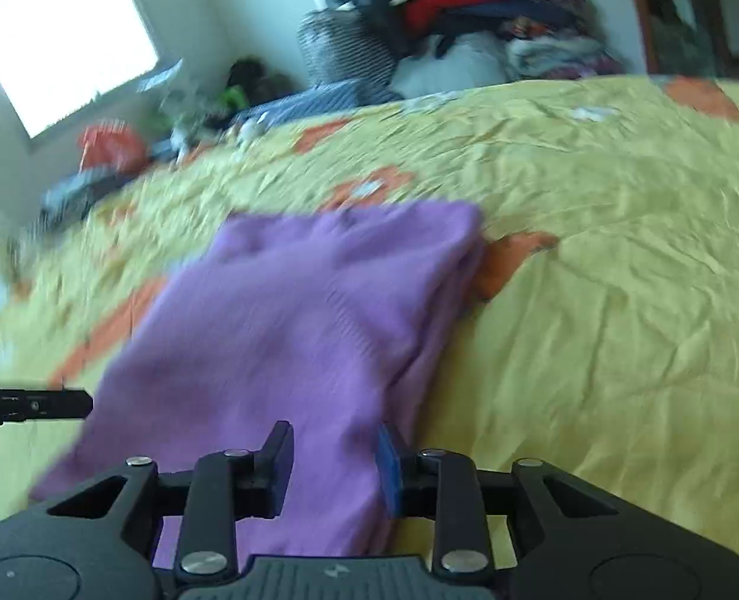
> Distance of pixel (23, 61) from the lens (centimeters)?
Depth: 167.6cm.
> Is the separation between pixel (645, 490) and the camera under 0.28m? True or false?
true
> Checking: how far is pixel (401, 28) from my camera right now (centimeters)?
Maybe 173.4cm.
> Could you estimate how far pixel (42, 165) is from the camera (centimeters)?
The depth is 189.1cm.
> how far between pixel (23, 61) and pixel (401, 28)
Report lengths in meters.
It's about 2.102m.
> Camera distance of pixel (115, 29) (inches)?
That's 83.4in.
